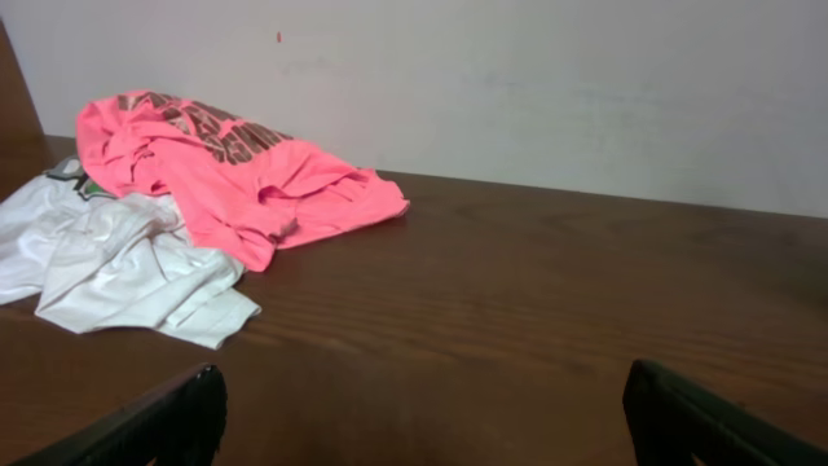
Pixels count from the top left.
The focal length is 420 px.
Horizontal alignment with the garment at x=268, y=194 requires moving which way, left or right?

left

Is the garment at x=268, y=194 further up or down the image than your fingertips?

up

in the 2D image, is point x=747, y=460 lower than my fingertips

yes

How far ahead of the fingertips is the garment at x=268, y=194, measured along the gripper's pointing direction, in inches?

around 14.5in

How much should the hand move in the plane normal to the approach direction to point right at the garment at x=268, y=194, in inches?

left: 6.6in and down: 3.7in

